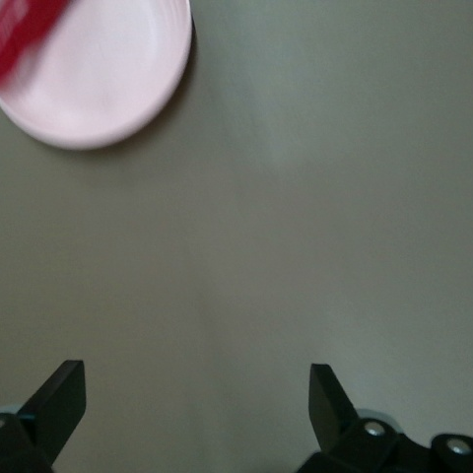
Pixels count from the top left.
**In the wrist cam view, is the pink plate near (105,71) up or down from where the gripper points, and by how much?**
200 mm up.

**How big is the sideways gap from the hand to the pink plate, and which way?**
96 mm to the left.

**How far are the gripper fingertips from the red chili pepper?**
347 mm.

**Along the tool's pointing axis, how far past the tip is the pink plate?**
199 mm.

